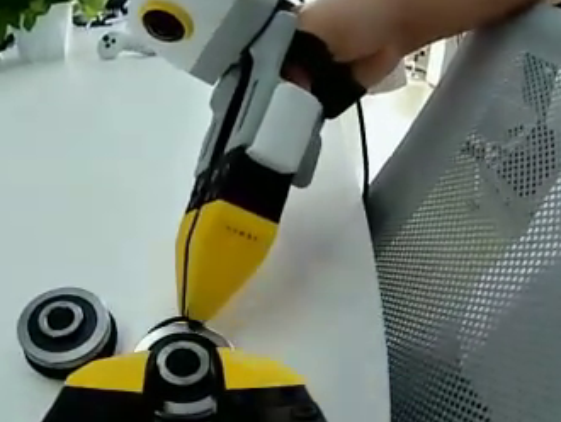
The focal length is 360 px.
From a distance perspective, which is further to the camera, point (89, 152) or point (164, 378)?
point (89, 152)

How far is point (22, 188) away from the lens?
0.731 ft

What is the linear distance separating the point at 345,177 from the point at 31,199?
247 millimetres

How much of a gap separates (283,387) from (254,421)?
1.7cm

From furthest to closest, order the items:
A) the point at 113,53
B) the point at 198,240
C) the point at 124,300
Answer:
the point at 113,53 → the point at 124,300 → the point at 198,240

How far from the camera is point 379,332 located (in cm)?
16.9

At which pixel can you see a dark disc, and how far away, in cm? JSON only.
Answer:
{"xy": [68, 327], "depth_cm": 11.9}

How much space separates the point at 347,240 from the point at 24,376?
19.4cm

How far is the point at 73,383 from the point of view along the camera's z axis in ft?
0.25

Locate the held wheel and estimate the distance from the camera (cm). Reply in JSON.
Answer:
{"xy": [182, 364], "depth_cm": 12.0}

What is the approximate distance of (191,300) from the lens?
0.435ft

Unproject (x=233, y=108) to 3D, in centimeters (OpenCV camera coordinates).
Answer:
(-2.3, -5.2, 17.5)

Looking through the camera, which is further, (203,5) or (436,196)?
(436,196)

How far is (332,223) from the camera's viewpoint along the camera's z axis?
238 mm

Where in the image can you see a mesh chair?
(560, 288)

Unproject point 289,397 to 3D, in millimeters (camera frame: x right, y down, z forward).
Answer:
(5, 48, 85)

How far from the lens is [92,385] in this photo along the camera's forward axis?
0.253ft

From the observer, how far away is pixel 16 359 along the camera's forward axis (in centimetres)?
11.8

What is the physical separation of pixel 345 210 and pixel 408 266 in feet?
0.20

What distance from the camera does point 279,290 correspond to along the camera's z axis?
18.5 centimetres
